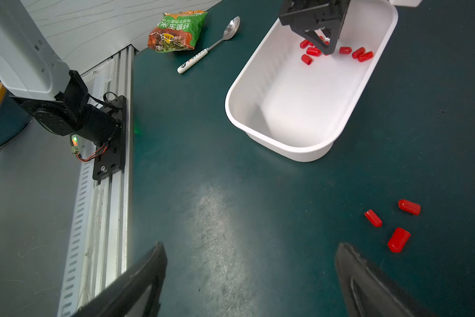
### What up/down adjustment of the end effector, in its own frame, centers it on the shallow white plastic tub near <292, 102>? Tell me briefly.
It's 2.7 centimetres up.

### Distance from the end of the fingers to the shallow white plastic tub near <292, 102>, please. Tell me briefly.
Something like 26.8 centimetres.

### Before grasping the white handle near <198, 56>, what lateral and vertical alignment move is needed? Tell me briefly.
12.1 centimetres left and 9.5 centimetres up, then it's aligned.

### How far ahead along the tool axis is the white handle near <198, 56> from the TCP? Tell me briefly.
42.0 centimetres.

